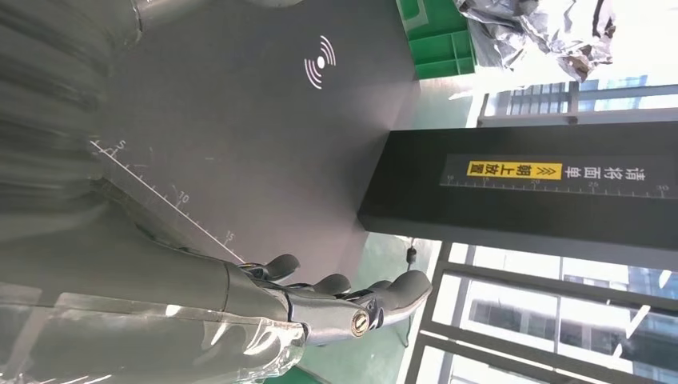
(1) How far off is the spot at (114, 86) from whoever took this picture? Tell me briefly.
Solution: Close to 15.8 cm.
(2) what is distance between the spot at (114, 86) and the spot at (149, 223)
Tell me briefly.
Solution: About 6.8 cm apart.
(3) what depth is the spot at (149, 223) at
Tell me briefly.
Solution: Maybe 17.8 cm.
